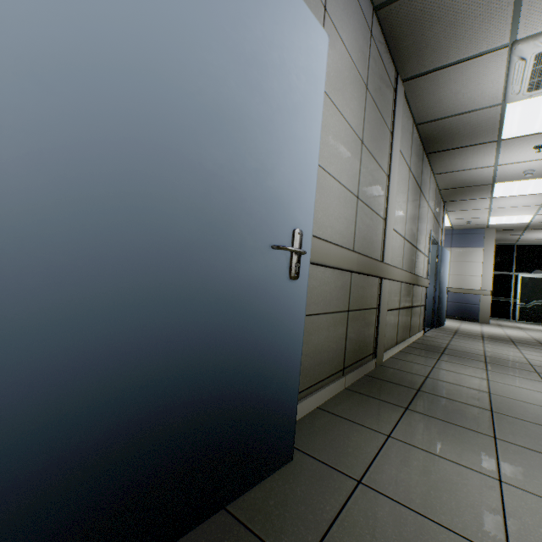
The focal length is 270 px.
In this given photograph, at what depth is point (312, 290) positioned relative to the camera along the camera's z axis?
1790 mm

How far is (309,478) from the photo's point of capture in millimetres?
1186

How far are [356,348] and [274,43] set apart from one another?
231 cm

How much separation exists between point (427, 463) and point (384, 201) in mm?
2393

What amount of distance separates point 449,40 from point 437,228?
15.8ft

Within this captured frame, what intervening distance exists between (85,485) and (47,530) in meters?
0.09

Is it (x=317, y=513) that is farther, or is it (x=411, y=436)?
(x=411, y=436)

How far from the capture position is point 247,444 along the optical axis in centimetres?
103

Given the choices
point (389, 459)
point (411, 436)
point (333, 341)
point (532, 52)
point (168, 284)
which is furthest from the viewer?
point (532, 52)

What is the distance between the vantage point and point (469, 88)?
3178mm

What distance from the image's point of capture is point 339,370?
2.21m

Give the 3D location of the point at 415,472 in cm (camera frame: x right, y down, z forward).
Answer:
(69, 96, 129)

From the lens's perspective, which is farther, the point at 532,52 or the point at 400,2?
the point at 532,52

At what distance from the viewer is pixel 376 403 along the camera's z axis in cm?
203

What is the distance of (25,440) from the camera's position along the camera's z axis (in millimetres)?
559

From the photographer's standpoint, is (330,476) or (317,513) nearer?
(317,513)

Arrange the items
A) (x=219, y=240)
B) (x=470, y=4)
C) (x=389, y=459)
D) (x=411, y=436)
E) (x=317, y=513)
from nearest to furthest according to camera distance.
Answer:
1. (x=219, y=240)
2. (x=317, y=513)
3. (x=389, y=459)
4. (x=411, y=436)
5. (x=470, y=4)

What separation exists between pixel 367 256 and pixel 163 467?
7.24ft

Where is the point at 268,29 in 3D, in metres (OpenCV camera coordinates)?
(-0.01, -0.90, 1.01)

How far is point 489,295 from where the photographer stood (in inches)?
361

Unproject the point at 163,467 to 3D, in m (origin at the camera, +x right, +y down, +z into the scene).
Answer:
(-0.31, 0.57, 0.78)

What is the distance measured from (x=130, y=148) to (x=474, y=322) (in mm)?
11623

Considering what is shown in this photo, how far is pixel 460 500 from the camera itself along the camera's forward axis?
3.75ft
